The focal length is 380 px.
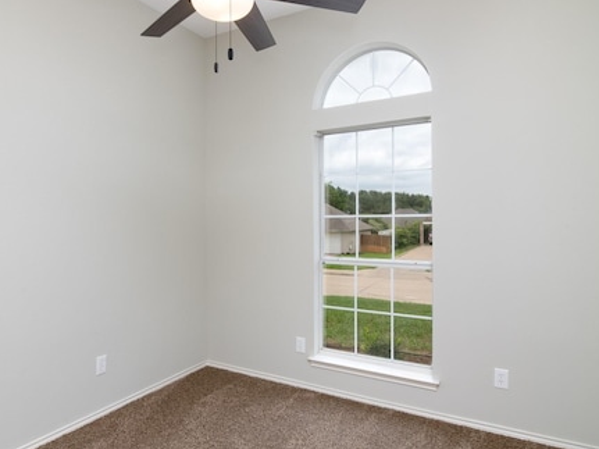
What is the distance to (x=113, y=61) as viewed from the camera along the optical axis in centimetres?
246

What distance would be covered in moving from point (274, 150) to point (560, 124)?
1817mm

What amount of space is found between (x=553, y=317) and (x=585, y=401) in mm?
452

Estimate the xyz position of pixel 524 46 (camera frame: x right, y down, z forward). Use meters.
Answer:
(1.28, -1.03, 2.34)

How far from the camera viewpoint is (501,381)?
95.4 inches

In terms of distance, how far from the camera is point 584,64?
7.31 ft

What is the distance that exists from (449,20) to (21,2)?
251cm

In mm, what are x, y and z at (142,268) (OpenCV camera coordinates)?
(-1163, 325, 2721)

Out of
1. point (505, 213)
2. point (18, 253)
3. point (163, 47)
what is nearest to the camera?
point (18, 253)

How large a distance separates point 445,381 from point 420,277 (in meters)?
0.66

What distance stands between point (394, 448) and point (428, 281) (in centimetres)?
104

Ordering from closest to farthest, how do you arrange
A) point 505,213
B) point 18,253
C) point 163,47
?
1. point 18,253
2. point 505,213
3. point 163,47

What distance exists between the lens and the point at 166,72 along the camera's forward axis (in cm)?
290

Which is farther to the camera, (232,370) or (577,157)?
(232,370)

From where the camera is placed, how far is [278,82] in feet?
9.92

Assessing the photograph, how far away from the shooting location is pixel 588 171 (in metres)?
2.24

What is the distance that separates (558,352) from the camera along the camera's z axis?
2.31m

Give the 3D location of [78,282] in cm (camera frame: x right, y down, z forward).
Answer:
(-138, 36, 227)

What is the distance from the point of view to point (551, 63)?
229 cm

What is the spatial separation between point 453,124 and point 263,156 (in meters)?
1.39

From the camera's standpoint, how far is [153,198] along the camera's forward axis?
2.81 metres

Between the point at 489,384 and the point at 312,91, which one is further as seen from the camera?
the point at 312,91

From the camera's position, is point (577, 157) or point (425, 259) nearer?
point (577, 157)
